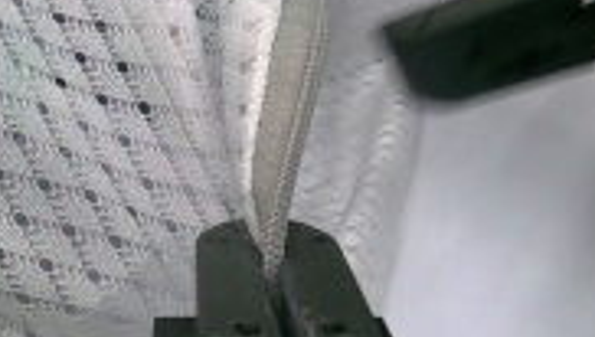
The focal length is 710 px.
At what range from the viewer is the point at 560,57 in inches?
6.11

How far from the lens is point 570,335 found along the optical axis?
186 millimetres

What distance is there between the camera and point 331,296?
8.4 cm

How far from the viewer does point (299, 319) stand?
0.080 meters

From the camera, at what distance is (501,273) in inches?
7.67

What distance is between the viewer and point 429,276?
19.0 cm

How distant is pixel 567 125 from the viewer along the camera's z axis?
0.777 ft

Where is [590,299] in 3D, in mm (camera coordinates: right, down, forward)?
(74, 34, 194)

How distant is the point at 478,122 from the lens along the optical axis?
0.762ft

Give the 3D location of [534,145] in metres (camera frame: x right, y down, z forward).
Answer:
(0.070, -0.006, 0.228)

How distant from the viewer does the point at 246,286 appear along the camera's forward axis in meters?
0.088
